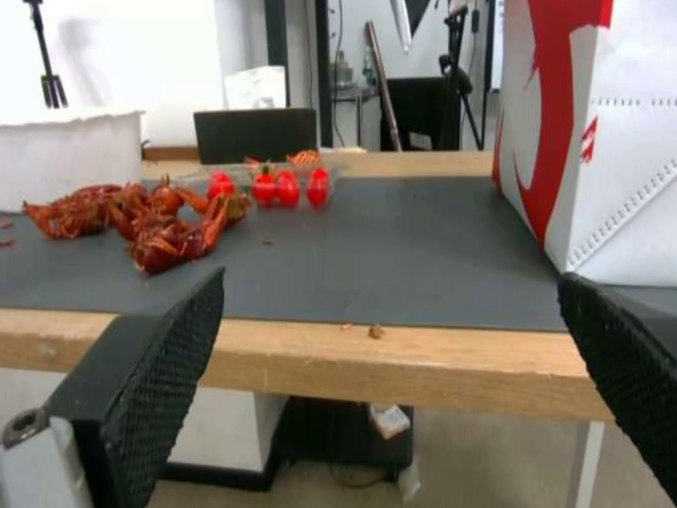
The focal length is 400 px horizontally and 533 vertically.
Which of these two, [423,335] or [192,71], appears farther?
[192,71]

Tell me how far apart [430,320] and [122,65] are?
3.145 feet

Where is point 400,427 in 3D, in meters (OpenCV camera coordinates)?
(0.199, 0.410, 1.258)

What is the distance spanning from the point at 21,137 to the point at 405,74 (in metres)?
2.643

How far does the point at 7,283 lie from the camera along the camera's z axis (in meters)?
0.382

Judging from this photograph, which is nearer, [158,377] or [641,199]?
[158,377]

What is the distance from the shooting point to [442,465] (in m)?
1.233

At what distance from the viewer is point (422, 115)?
107.29 inches

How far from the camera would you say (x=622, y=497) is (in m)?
1.071

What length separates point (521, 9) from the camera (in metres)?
0.373

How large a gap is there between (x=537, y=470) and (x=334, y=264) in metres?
1.147

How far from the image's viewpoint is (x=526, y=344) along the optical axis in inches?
9.36

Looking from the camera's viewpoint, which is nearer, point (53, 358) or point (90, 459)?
point (90, 459)

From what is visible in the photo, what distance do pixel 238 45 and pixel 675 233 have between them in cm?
95.4

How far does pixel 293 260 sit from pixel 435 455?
1.074 metres

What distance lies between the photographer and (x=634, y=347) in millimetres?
86

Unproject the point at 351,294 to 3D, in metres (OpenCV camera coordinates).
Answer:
(0.011, 0.024, 0.311)

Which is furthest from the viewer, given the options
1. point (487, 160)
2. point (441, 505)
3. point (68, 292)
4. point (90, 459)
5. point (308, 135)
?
point (441, 505)

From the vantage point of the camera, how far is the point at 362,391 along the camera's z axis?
245 millimetres

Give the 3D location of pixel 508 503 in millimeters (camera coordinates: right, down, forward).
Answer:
(482, 529, 1110)

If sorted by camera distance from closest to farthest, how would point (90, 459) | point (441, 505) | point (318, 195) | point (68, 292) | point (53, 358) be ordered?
1. point (90, 459)
2. point (53, 358)
3. point (68, 292)
4. point (318, 195)
5. point (441, 505)

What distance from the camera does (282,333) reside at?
0.273 m

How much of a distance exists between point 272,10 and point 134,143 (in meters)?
0.508
